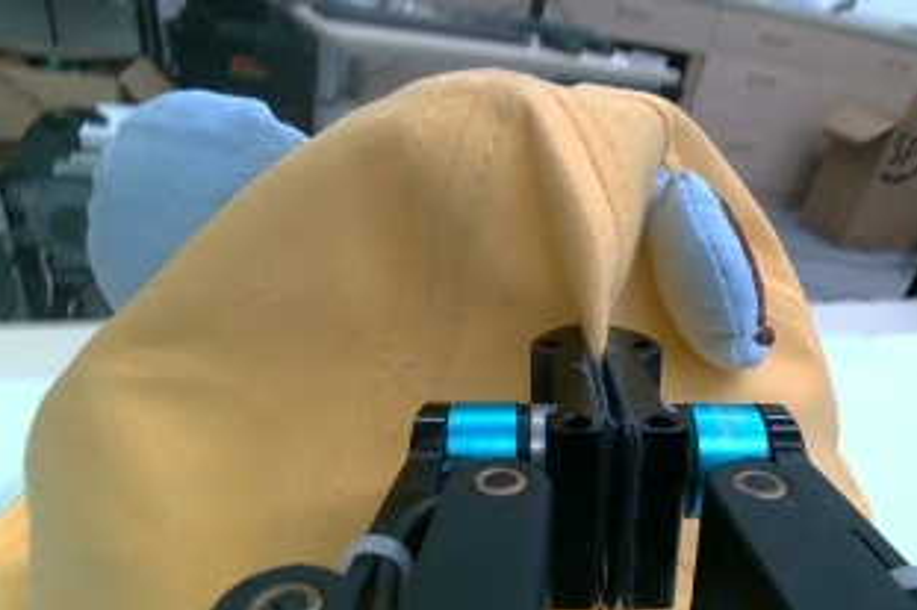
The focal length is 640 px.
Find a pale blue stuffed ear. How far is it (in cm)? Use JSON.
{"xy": [709, 272], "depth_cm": 13.3}
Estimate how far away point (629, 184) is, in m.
0.133
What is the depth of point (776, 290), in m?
0.160
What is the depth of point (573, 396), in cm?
9.2
